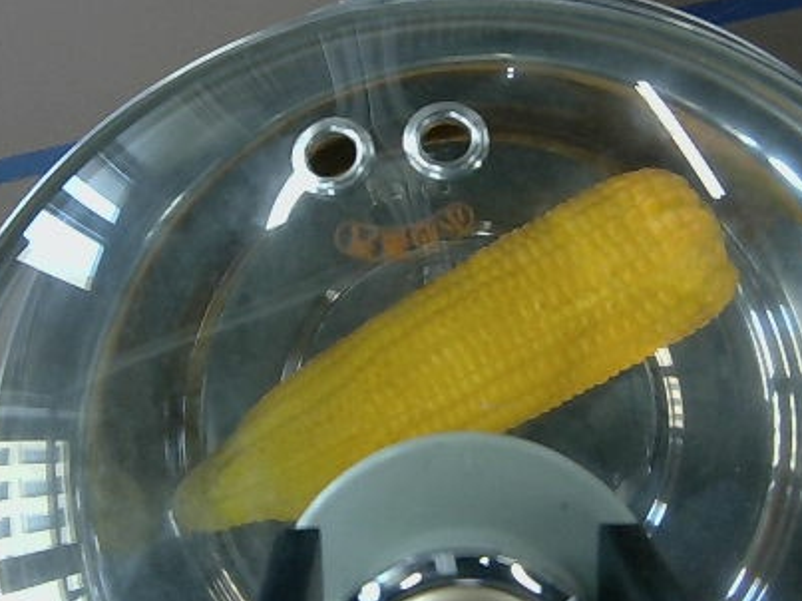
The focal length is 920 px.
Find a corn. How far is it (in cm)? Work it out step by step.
Position in the image: (619, 271)
Edges: (175, 516), (715, 219)
Apparent size = √((715 - 175)² + (516 - 219)²) = 616 px
True size ≈ 17.3 cm
Distance from the camera = focal length · true size / apparent size = 920 · 17.3 / 616 = 25.8 cm
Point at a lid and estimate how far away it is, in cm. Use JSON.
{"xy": [112, 321], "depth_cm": 23.5}
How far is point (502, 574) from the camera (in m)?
0.14
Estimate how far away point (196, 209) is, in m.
0.24
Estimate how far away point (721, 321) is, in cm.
28.0
